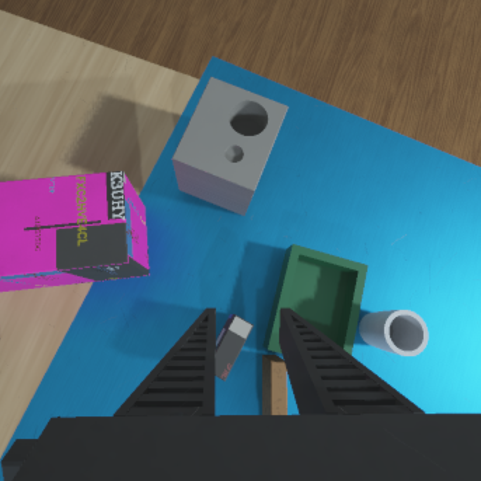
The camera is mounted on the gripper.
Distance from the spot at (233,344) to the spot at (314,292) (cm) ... 9.3
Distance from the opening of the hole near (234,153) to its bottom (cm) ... 0.4
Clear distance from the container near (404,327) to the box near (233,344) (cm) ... 9.3
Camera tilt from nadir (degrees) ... 12
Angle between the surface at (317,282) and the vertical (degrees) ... 90
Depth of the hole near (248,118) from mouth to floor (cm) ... 2.7
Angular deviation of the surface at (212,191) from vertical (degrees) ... 0
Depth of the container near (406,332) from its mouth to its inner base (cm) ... 4.0
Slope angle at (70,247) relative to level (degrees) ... 0
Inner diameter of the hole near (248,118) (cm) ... 2.9
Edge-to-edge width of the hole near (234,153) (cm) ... 1.4
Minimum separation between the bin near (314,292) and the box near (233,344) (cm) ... 1.8
